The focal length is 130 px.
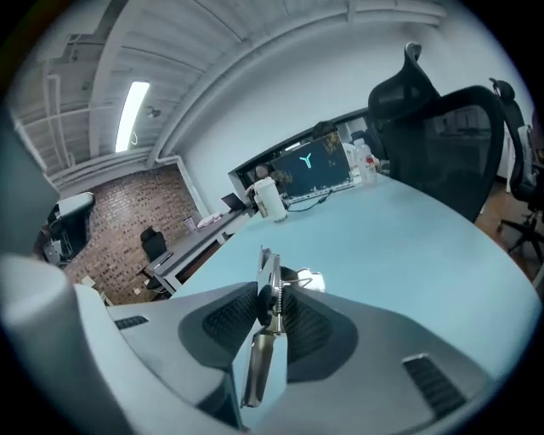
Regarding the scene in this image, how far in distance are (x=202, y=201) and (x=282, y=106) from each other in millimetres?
2398

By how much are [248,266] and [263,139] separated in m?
1.965

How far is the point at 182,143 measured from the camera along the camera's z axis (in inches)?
85.79

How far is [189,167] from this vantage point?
7.813ft

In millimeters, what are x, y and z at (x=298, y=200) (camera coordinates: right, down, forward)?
(147, -92, 713)

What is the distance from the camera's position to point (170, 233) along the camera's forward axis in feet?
7.005

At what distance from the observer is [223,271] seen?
0.381 meters

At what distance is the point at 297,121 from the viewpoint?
1.559 meters

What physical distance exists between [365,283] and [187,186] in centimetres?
303.1

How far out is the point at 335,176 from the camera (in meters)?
0.581

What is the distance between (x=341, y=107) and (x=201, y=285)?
222.7cm

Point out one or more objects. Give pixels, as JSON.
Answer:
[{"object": "pale blue desk", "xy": [409, 238]}]

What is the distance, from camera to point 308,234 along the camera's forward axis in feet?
1.222

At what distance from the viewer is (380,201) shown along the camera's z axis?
0.339m

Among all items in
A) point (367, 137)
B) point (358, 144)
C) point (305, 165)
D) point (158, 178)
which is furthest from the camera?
point (158, 178)

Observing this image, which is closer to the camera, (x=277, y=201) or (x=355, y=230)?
(x=355, y=230)

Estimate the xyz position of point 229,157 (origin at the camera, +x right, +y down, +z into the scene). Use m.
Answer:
(-0.766, -1.031, 2.070)

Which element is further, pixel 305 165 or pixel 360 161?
pixel 305 165
